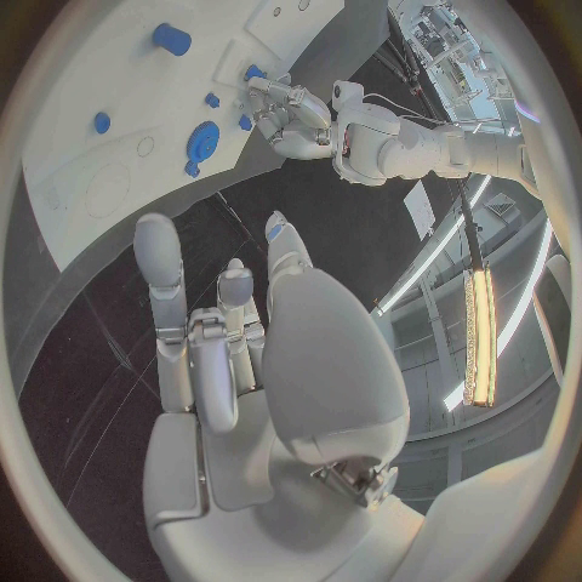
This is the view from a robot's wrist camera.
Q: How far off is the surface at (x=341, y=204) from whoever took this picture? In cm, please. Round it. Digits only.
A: 94
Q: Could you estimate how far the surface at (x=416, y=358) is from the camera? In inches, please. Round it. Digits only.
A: 89
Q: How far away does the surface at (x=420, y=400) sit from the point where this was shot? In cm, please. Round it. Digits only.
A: 183
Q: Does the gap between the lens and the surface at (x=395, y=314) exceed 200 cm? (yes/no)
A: yes
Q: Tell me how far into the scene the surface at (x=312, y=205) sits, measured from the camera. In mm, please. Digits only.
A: 942
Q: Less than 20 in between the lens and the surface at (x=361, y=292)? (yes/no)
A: no
